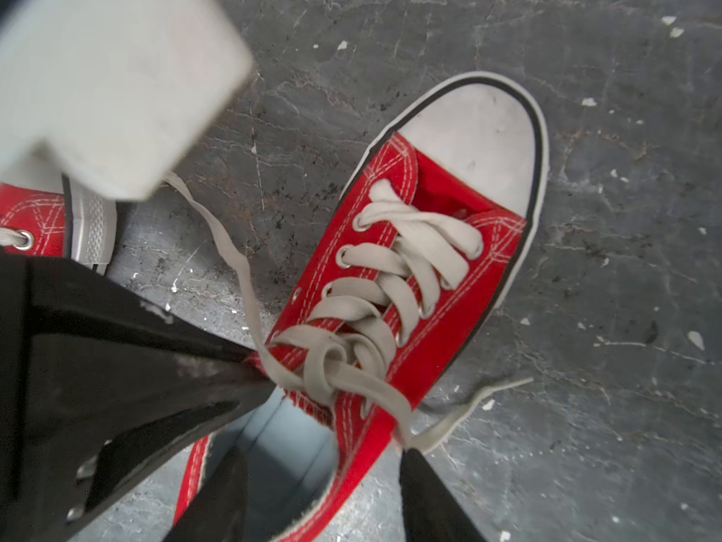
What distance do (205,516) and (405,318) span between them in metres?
0.09

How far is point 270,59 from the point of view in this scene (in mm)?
201

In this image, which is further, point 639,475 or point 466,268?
point 639,475

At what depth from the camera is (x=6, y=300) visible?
6.6 centimetres

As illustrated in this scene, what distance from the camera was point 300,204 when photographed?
0.638 ft

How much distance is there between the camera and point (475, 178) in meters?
0.16

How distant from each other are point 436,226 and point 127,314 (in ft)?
0.37

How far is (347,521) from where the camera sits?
0.18 meters

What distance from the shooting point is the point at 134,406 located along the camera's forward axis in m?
0.07

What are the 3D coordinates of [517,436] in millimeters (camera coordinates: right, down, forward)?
(80, 81, 182)

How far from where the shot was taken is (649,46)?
0.628ft

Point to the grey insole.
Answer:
(280, 453)

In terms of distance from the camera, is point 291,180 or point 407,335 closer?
point 407,335

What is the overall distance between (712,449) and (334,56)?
10.75 inches

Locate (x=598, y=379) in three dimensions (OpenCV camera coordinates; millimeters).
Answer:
(119, 52, 183)

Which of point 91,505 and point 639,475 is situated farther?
point 639,475

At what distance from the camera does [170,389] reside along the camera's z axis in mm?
84

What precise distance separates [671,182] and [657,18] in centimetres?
8.1
